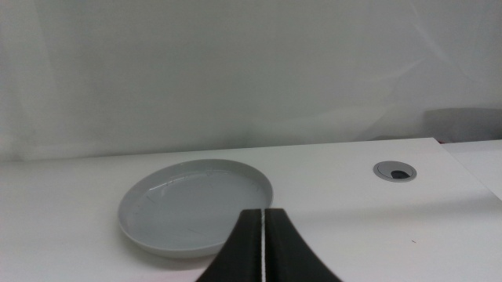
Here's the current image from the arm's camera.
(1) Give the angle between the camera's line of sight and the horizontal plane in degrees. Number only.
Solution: 24
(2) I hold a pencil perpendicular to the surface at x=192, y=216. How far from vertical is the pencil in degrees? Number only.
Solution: 2
